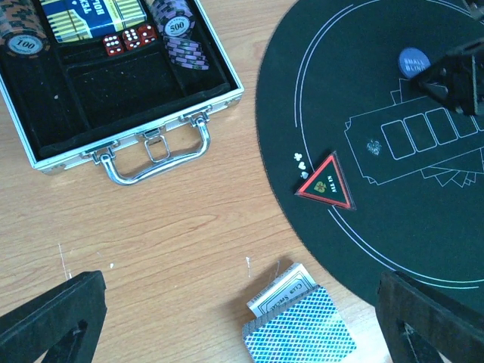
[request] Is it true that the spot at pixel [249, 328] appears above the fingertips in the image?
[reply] No.
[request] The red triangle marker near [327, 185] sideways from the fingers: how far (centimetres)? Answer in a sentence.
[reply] The off-center distance of the red triangle marker near [327, 185] from the gripper centerline is 9.4 cm to the right.
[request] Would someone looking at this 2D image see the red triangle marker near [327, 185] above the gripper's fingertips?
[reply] Yes.
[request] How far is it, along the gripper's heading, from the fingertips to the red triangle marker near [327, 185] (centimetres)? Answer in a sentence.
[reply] The approach depth from the fingertips to the red triangle marker near [327, 185] is about 22.1 cm.
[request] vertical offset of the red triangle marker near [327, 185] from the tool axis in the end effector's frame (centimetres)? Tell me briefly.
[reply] The gripper should go 6.7 cm down.
